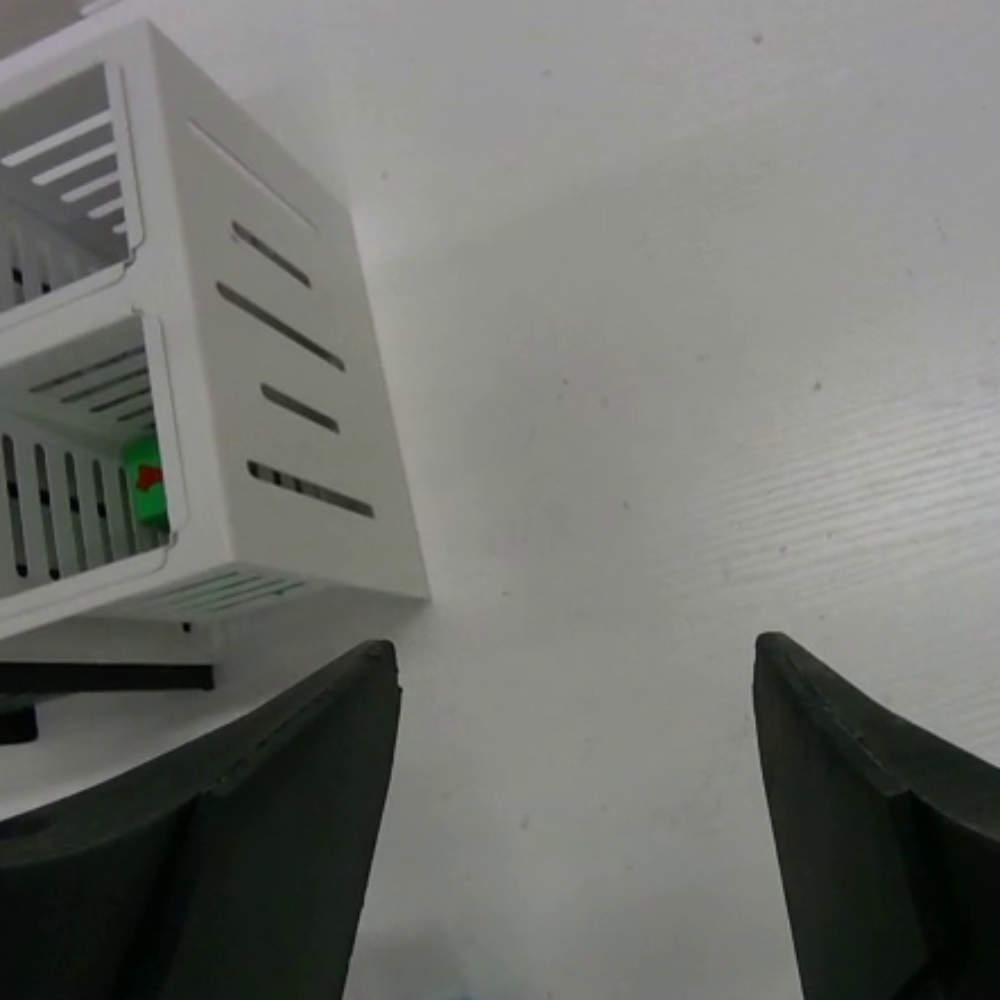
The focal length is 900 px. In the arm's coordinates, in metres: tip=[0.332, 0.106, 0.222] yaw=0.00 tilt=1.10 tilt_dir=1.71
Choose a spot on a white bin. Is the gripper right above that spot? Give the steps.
White bin: at (127, 268)
Where the gripper would land: (741, 695)
Gap right in the picture ≈ -0.163 m
Gap up in the picture ≈ 0.128 m
Picture right, in the arm's axes = (cos(yaw), sin(yaw)) = (cos(0.00), sin(0.00)) = (1.000, 0.000)
Picture up, in the arm's axes = (-sin(yaw), cos(yaw)) = (0.000, 1.000)
Move = gap right · picture right + gap up · picture up = -0.163 · (1.000, 0.000) + 0.128 · (0.000, 1.000) = (-0.163, 0.128) m
New position = tip + move = (0.332, 0.106) + (-0.163, 0.128) = (0.169, 0.234) m
Length of the move = √((-0.163)² + 0.128²) = 0.207 m
Lined up (within 0.02 m)? 0.207 ≥ 0.02, so no
